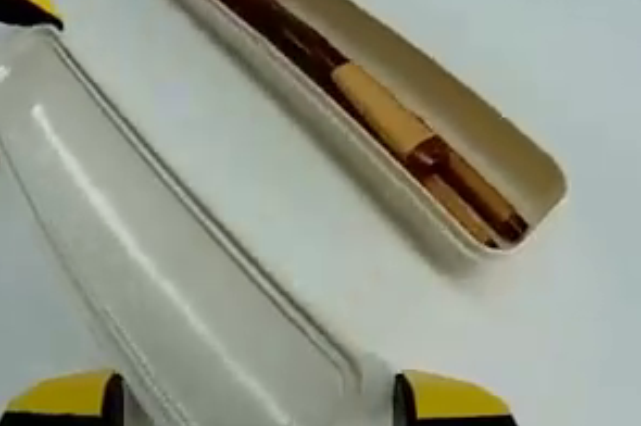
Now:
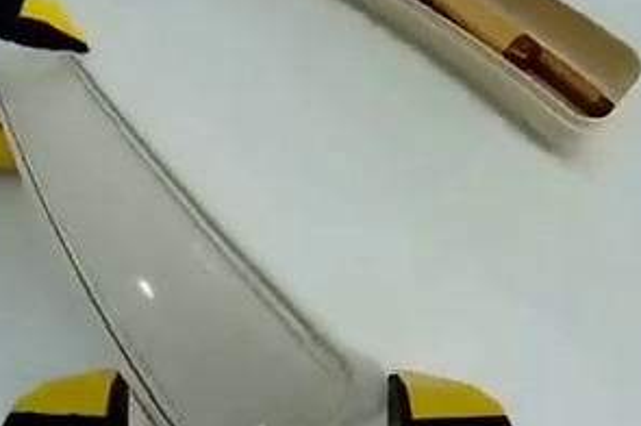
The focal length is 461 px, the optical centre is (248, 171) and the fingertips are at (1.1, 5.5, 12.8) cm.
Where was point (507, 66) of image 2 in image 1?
[403, 174]
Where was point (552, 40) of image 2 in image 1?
[469, 143]
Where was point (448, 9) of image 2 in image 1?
[352, 96]
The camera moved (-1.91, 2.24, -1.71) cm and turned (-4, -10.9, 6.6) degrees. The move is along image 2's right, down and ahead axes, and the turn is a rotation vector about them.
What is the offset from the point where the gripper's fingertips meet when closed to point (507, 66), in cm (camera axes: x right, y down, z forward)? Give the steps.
Same point in image 1: (403, 174)
Lens distortion: too large to triangulate
Depth by eye ≈ 14.3 cm
Right of the camera ≈ 9.2 cm
Down from the camera ≈ -3.8 cm
From the fingertips = (right, down, depth) - fingertips = (9.2, -3.8, 14.3) - (1.1, 5.5, 12.8) = (8.1, -9.3, 1.5) cm
If I closed now, would that point be between the fingertips? no
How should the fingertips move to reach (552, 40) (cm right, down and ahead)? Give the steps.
Same point in image 1: (469, 143)
Lens distortion: too large to triangulate
Depth by eye ≈ 15.2 cm
Right of the camera ≈ 12.4 cm
Down from the camera ≈ -5.3 cm
From the fingertips = (right, down, depth) - fingertips = (12.4, -5.3, 15.2) - (1.1, 5.5, 12.8) = (11.3, -10.8, 2.4) cm
If I closed now, would that point be between the fingertips? no
